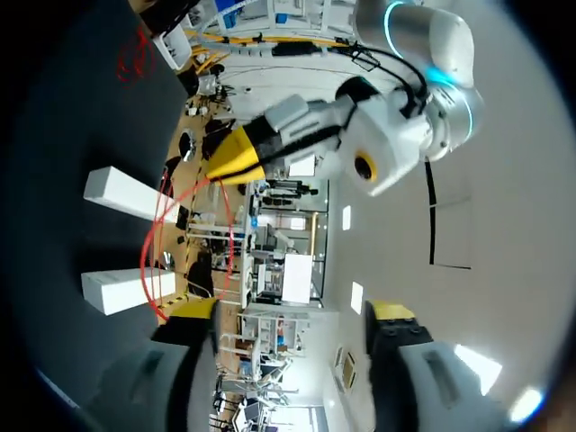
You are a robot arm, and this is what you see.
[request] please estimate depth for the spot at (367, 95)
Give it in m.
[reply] 0.141 m
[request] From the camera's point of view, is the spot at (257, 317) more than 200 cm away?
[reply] yep
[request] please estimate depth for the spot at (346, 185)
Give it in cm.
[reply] 501.4 cm
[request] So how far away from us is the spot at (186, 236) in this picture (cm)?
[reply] 192.1 cm
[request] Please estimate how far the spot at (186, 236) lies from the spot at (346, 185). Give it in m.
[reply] 4.255 m
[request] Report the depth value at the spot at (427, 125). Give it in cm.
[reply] 12.4 cm
